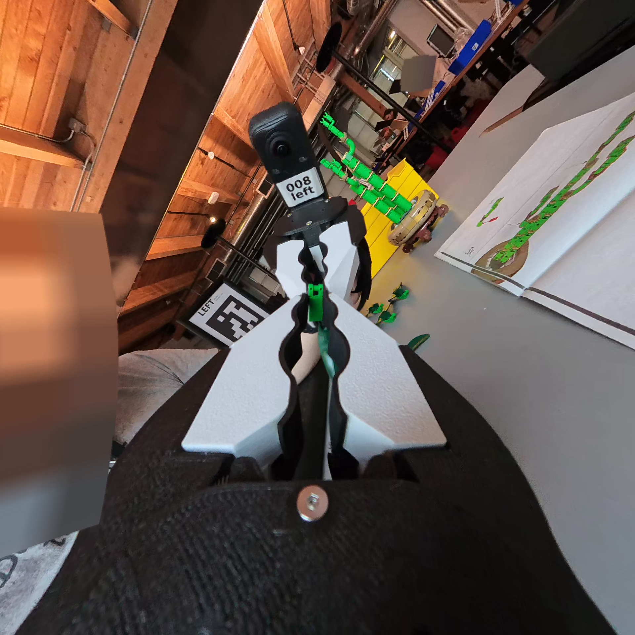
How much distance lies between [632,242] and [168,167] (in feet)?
11.168

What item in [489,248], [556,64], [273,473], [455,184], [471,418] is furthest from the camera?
[455,184]

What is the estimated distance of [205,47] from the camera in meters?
2.340

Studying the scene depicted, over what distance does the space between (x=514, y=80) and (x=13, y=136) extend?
11.050ft

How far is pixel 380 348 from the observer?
94 millimetres

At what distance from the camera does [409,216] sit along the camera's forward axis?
0.416 metres

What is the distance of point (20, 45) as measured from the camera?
1.960m

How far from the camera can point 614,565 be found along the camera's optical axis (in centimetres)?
8.7

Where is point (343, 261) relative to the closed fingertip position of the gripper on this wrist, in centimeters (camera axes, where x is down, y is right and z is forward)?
(-2.5, 1.9, 3.1)

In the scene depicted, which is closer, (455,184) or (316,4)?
(455,184)

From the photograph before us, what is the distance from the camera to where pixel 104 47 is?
2.373 metres

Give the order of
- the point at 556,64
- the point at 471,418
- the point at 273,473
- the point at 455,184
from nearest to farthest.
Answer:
the point at 471,418, the point at 273,473, the point at 556,64, the point at 455,184

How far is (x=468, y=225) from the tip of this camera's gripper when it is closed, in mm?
287

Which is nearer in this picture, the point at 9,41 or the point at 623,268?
the point at 623,268

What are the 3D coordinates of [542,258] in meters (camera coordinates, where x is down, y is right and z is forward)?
(-0.042, 0.159, 0.188)

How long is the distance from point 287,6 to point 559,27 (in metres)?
6.086

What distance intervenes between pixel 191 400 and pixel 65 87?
3.780 m

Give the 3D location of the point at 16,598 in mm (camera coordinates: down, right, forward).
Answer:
(225, -242, 214)

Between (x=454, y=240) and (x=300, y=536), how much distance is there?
374 millimetres

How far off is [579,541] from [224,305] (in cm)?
94.3

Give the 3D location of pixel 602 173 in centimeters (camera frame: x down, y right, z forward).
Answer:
(-9.9, 19.5, 18.2)

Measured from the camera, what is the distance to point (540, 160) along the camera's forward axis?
0.277 meters

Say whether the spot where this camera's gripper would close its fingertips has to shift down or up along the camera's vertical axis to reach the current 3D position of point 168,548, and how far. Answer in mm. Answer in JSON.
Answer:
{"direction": "down", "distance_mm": 52}

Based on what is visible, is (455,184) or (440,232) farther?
(455,184)

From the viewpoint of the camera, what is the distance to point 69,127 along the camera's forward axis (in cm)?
258.7

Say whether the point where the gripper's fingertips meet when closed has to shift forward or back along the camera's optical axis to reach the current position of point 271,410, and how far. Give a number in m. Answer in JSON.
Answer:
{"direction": "back", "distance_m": 0.081}

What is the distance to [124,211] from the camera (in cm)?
287.5
